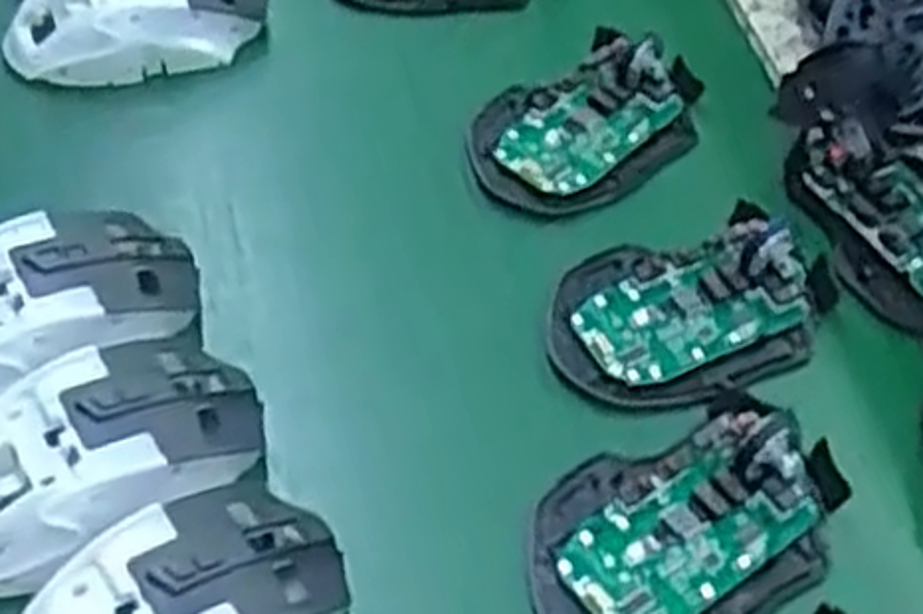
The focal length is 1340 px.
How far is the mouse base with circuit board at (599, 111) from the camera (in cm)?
57.8
